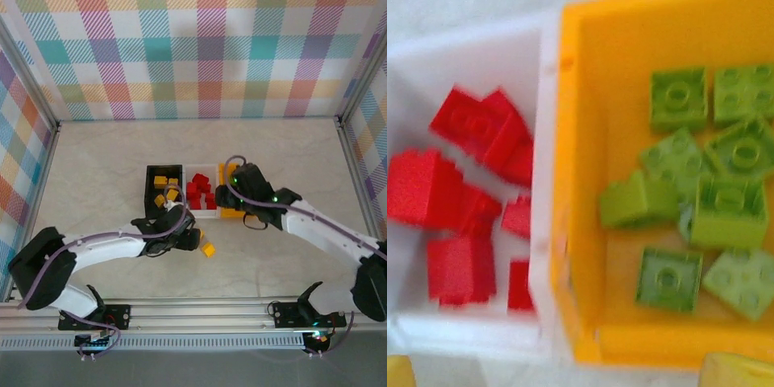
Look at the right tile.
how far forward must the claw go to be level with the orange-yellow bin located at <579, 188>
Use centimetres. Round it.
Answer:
10 centimetres
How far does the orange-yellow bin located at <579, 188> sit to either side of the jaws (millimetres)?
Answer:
right by 12 millimetres
